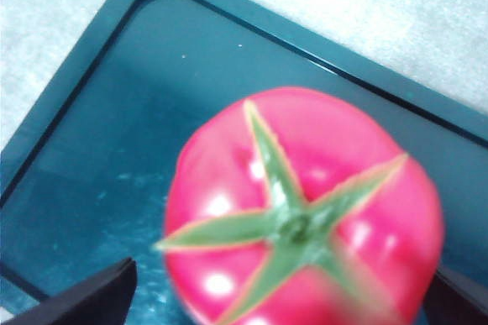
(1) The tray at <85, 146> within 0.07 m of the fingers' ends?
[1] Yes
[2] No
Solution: 2
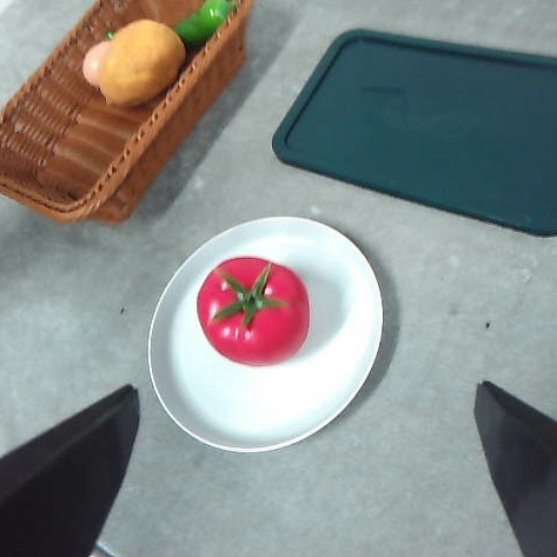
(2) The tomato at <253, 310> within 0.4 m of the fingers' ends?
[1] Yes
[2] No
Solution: 1
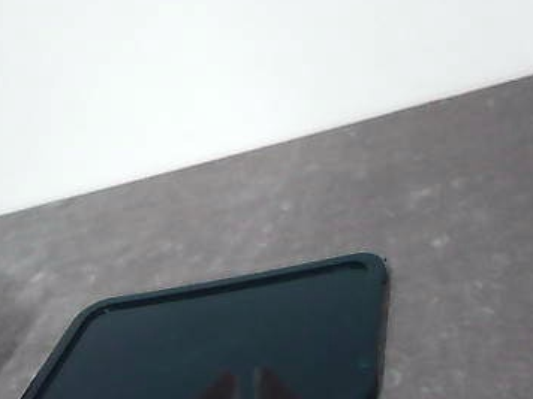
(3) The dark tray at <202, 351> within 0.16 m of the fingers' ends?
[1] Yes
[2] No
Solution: 2
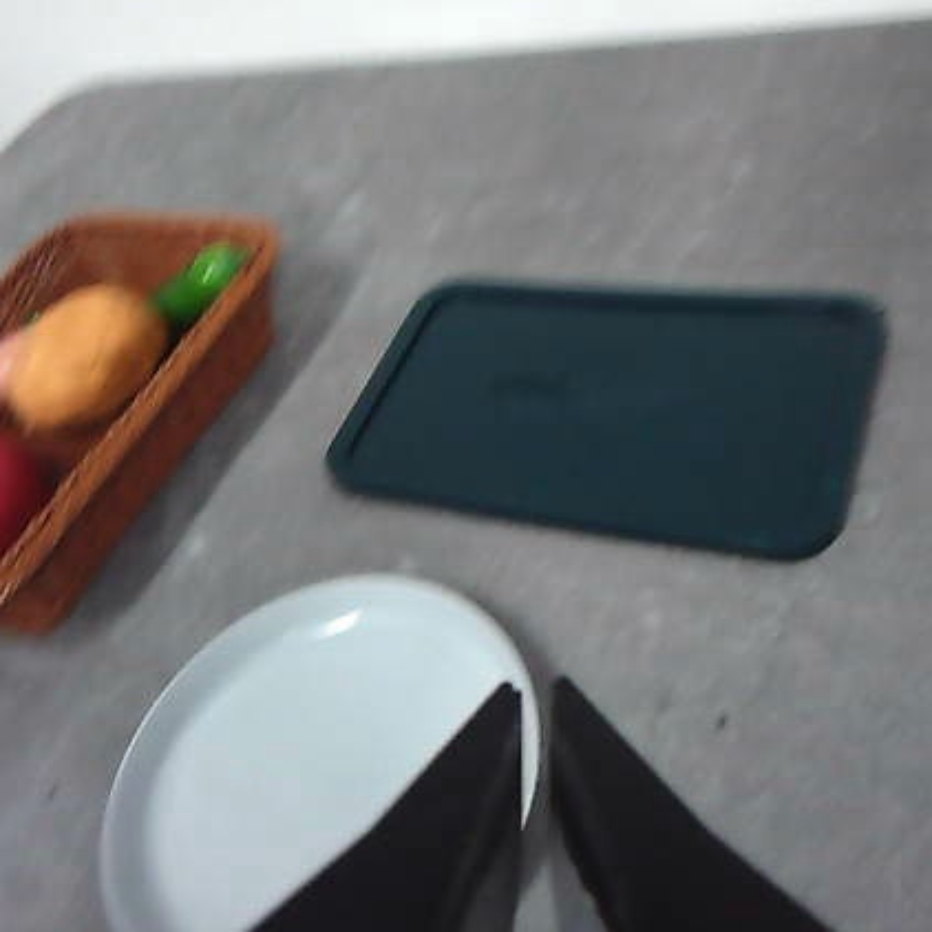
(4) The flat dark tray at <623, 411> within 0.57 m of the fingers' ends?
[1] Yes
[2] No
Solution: 1
